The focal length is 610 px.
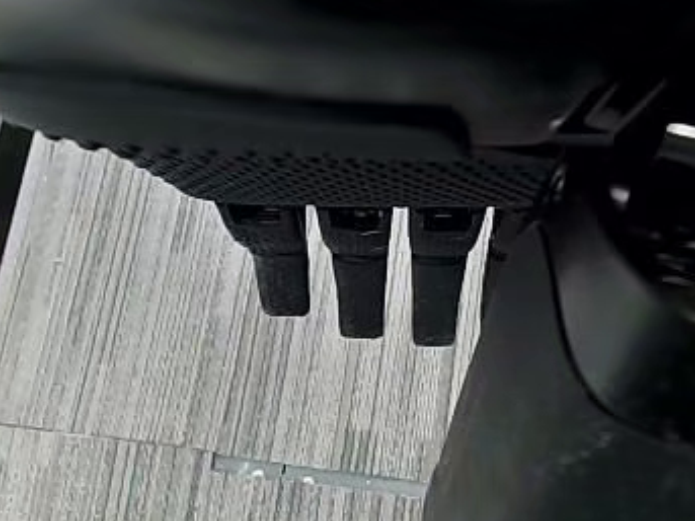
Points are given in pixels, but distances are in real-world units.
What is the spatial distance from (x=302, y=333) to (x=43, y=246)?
34.3cm

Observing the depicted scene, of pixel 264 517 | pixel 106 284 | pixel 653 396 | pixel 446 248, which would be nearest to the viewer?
pixel 653 396

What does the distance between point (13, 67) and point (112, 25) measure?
0.011 m

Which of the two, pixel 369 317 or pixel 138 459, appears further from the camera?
pixel 138 459

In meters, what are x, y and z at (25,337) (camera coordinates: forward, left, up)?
(0.716, 0.350, -0.087)

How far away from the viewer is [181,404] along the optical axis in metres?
0.624

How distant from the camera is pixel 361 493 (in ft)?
1.750

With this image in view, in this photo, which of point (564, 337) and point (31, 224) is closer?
point (564, 337)

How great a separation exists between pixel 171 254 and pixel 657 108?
2.153ft

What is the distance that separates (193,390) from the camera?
62.3 centimetres

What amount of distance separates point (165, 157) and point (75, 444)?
2.159ft

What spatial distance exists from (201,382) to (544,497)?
59.3 centimetres

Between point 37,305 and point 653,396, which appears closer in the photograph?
point 653,396

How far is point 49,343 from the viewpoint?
70.1 cm

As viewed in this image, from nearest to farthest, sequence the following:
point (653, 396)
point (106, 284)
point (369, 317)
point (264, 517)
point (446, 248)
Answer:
1. point (653, 396)
2. point (446, 248)
3. point (369, 317)
4. point (264, 517)
5. point (106, 284)

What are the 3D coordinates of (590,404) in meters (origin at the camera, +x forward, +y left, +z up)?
(0.055, -0.023, -0.014)

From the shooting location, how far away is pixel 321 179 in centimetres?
8.7

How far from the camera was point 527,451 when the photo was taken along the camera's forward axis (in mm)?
62

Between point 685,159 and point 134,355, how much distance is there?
26.05 inches

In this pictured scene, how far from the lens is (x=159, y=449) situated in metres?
0.618

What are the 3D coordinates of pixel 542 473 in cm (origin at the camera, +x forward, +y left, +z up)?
(6.0, -2.0, -2.2)

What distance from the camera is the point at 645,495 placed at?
0.055 meters

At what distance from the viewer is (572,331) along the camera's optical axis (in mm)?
57
